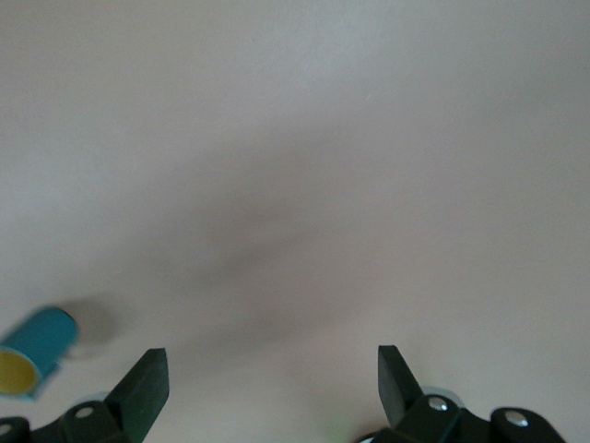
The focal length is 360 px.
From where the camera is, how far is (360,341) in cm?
56.5

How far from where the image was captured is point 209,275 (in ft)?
1.697

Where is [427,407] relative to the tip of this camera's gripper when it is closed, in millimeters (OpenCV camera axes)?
(49, -6, -60)

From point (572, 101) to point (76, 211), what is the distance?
2.164 feet

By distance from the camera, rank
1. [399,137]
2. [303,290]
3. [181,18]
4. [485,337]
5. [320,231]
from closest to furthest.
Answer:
[181,18], [399,137], [320,231], [303,290], [485,337]

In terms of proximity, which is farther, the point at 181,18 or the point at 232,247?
the point at 232,247

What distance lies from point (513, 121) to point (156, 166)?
46.2 cm

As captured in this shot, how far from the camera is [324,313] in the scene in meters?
0.545

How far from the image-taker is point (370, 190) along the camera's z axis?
47.9 cm

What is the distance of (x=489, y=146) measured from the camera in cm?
46.1

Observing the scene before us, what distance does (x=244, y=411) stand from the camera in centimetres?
60.9

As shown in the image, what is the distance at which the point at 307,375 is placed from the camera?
1.920ft

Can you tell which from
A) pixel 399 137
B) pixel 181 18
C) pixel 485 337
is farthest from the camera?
pixel 485 337

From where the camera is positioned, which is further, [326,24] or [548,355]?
[548,355]

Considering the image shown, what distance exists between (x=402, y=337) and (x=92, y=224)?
0.488m

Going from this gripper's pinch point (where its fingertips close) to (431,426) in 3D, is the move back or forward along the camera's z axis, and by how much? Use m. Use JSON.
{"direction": "back", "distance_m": 0.069}

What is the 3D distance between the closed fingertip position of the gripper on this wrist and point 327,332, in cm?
41.3

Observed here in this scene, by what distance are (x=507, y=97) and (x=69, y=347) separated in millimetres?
696

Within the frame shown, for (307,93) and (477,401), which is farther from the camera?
(477,401)

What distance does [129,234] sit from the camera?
492 mm

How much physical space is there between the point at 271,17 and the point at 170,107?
16.0 centimetres

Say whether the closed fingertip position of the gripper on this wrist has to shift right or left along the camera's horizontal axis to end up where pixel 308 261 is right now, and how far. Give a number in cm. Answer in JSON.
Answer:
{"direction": "right", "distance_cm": 2.7}

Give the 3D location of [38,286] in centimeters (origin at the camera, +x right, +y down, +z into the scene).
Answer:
(-37.8, 9.3, 51.6)

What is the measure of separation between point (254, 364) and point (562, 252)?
49.8 centimetres

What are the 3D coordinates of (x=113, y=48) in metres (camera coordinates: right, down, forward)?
(-0.213, -0.203, 0.411)

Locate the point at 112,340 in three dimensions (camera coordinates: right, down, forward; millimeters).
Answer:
(-288, 183, 552)

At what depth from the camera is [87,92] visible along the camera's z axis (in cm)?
42.6
